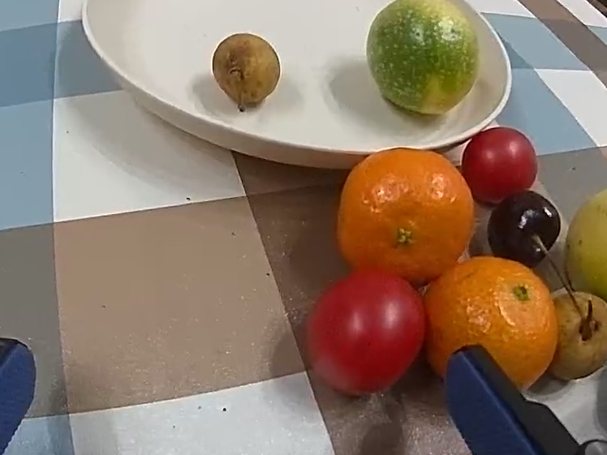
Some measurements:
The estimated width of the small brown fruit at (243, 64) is 2.5 centimetres.
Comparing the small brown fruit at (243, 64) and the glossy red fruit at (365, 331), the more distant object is the small brown fruit.
